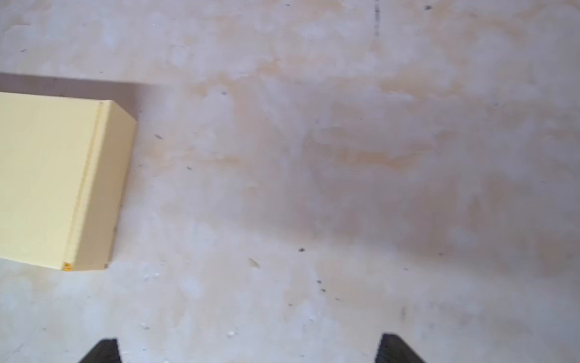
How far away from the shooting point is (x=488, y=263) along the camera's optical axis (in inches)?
8.81

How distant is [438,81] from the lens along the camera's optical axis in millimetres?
244

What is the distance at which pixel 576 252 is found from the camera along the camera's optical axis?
224 mm

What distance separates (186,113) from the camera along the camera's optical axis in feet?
0.799

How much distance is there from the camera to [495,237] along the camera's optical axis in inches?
8.91

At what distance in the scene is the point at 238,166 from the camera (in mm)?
236

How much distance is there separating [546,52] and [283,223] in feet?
0.670

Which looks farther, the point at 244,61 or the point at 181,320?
the point at 244,61

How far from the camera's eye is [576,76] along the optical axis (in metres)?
0.243

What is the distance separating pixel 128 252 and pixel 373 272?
0.167 meters

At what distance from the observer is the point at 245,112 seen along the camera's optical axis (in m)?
0.243

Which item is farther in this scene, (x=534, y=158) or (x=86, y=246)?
(x=534, y=158)

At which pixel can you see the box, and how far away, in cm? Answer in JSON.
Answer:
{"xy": [2, 175], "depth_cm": 19.5}

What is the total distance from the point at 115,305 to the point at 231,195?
0.107m

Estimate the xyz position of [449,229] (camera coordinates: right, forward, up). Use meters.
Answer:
(0.097, 0.227, -0.028)

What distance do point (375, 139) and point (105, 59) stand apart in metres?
0.218

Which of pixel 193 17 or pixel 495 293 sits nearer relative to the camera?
pixel 495 293

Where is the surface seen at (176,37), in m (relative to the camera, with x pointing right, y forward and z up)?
(-0.091, 0.254, 0.108)
